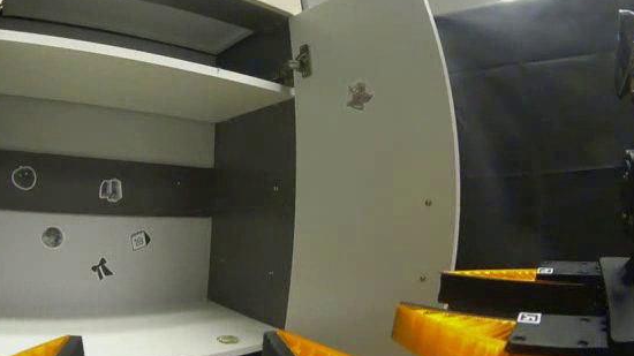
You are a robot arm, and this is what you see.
Camera distance of the point @ (114,80)? No need to be exact.

The point @ (114,80) sits about 46 cm away.

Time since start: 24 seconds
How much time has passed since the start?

24 seconds have passed since the start.

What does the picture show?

An open cabinet with a shelf and small stickers on its back panel and door, with orange and black gripper fingers in the foreground.

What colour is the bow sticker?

Black

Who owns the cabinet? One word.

Unknown

